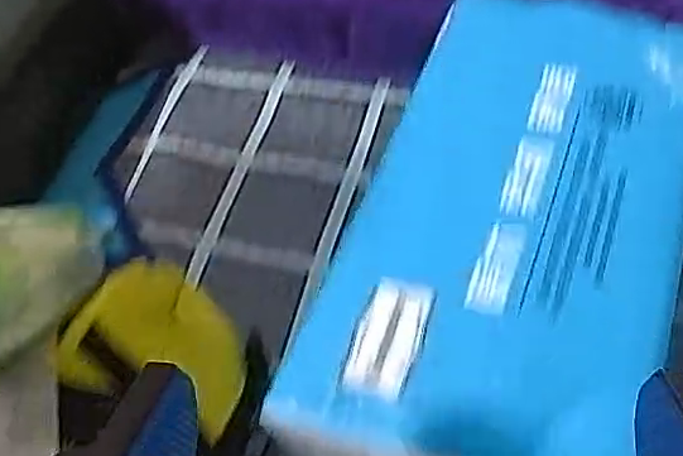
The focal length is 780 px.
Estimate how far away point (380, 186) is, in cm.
20.7
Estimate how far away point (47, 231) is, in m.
0.235
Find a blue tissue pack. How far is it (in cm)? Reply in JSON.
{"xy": [487, 322], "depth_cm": 17.5}
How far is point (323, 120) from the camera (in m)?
0.300
